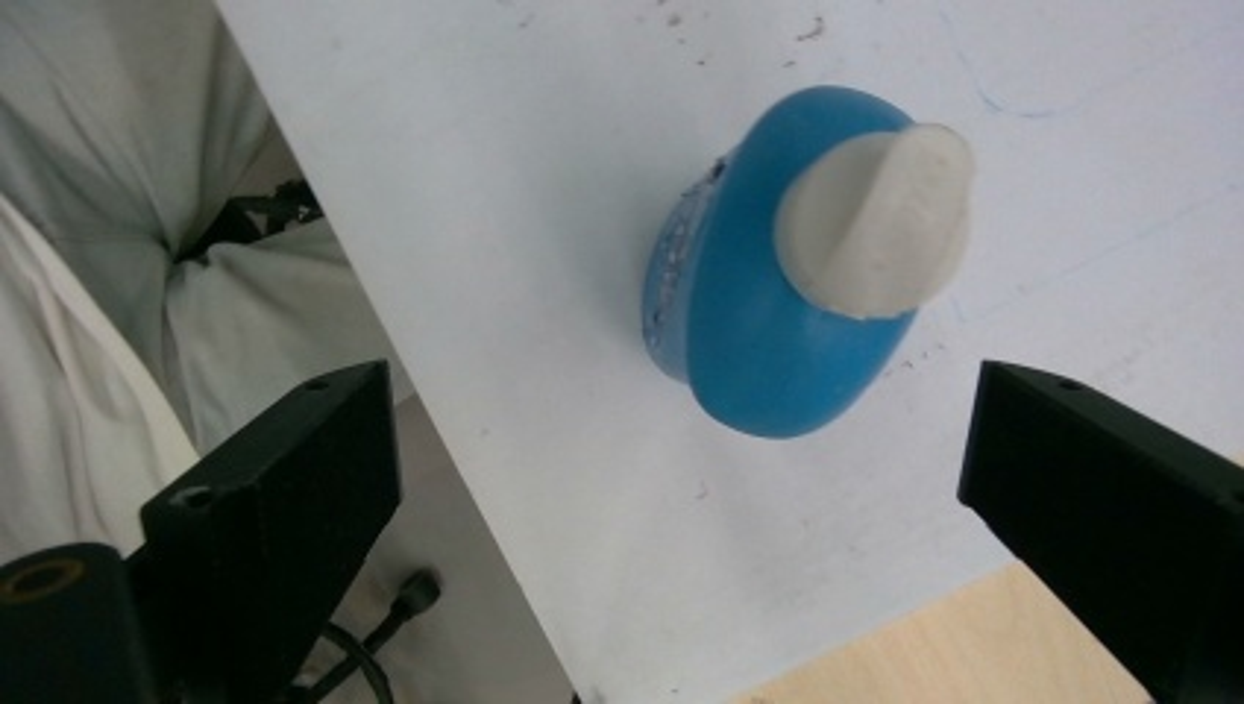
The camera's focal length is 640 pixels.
Where would you grab the blue bottle at (814, 239), its right or left side, to pull it out toward the nearest side edge of the image?
=> Right.
Because of the blue bottle at (814, 239), which side of the frame is the risky lane, right or left?
=> Right.
